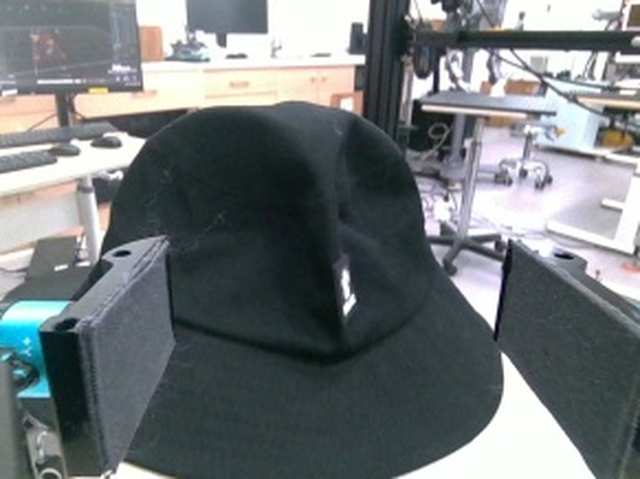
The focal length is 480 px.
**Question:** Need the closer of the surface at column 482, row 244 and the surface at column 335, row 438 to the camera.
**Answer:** the surface at column 335, row 438

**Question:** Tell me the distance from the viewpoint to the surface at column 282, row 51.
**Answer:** 352.6 cm

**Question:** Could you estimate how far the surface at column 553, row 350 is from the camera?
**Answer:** 8.9 cm

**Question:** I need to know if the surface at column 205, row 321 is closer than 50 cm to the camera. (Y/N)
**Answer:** Y

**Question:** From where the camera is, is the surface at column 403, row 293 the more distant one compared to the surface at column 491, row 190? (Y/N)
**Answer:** N

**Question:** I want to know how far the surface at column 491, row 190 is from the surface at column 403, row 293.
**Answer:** 344.2 cm

